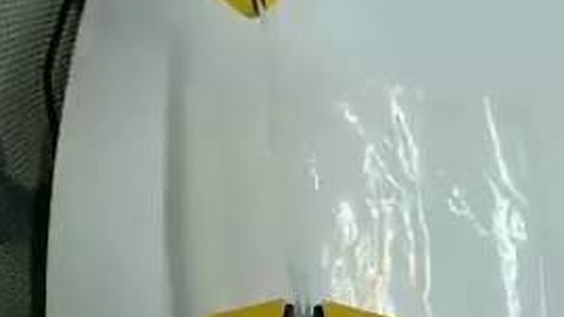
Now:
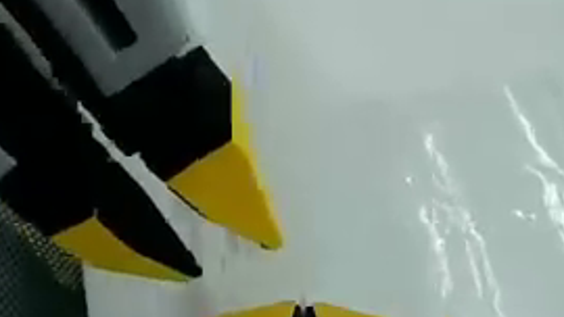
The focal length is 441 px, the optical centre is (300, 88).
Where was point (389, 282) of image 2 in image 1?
[335, 248]
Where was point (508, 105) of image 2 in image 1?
[483, 116]
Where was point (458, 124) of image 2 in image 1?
[433, 120]
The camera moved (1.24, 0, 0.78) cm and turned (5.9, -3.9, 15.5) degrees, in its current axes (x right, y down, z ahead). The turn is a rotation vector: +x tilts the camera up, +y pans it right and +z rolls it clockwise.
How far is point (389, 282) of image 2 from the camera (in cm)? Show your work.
In image 1: (335, 248)
Lens distortion: too large to triangulate
Depth by eye ≈ 18.1 cm
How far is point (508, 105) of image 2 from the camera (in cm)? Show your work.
In image 1: (483, 116)
Lens distortion: too large to triangulate
Depth by eye ≈ 25.1 cm
